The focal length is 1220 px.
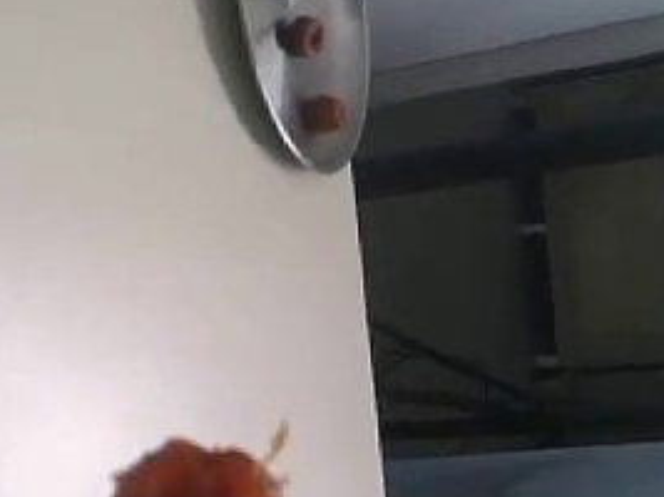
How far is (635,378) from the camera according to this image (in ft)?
11.91

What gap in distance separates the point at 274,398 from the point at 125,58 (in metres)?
0.22

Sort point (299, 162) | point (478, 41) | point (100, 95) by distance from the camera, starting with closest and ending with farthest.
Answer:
point (100, 95), point (299, 162), point (478, 41)

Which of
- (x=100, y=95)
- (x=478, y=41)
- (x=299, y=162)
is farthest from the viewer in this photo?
(x=478, y=41)

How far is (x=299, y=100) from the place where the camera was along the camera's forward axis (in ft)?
2.52

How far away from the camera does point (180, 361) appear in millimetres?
593

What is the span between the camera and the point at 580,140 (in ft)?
8.72

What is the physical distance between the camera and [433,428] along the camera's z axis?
2464mm

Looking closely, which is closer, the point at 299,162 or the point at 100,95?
the point at 100,95

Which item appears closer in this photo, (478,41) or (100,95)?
(100,95)

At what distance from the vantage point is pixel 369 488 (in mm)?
805

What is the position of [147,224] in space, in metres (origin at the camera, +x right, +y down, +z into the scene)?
(-0.088, -0.011, 0.579)

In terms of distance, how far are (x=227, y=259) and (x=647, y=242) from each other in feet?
10.33

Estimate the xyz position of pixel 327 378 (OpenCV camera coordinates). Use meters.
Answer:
(-0.003, 0.081, 0.763)

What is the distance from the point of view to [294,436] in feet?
2.31

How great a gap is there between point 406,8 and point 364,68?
0.37 metres

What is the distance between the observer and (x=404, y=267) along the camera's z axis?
328.9 centimetres

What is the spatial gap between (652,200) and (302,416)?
3095mm

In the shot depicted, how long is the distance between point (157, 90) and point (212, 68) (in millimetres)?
66

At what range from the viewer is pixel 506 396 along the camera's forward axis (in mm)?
2437

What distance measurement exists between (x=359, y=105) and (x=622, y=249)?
294.7 cm

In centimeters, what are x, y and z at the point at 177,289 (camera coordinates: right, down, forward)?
(-7.6, 2.0, 59.9)
